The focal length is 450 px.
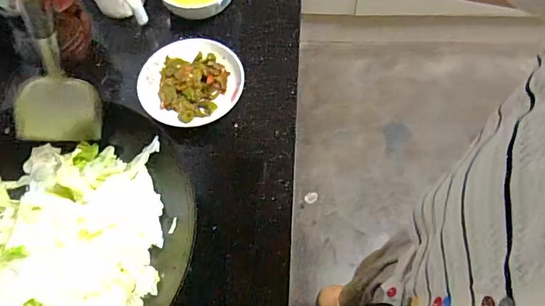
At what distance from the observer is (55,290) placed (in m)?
0.519

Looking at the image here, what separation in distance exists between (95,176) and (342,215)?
40.95 inches

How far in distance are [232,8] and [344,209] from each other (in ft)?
2.846

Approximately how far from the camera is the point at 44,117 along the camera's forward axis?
1.958 ft

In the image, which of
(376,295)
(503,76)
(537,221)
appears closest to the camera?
(537,221)

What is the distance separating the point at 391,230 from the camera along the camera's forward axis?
4.864ft

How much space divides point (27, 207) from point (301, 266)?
0.989 metres

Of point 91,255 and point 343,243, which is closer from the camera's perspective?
point 91,255

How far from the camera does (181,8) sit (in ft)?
2.665

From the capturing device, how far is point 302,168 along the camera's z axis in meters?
1.576

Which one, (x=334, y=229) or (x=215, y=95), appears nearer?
(x=215, y=95)

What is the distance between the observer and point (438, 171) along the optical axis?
156.6 centimetres

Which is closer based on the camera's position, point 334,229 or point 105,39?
point 105,39

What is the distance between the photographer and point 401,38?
1758 mm

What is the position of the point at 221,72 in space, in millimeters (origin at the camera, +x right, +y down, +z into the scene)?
(-89, -142, 781)

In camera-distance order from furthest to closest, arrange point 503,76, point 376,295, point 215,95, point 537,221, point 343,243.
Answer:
point 503,76 → point 343,243 → point 215,95 → point 376,295 → point 537,221

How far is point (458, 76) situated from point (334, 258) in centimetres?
85.8

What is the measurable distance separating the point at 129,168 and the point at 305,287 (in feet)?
3.091

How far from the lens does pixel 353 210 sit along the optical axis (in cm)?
150.8

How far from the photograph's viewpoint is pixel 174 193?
0.622m

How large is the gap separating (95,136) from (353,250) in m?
1.014

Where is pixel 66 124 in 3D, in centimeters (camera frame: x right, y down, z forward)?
(-28.2, -4.0, 61.8)

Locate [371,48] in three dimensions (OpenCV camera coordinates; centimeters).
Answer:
(39.3, -41.6, 176.7)
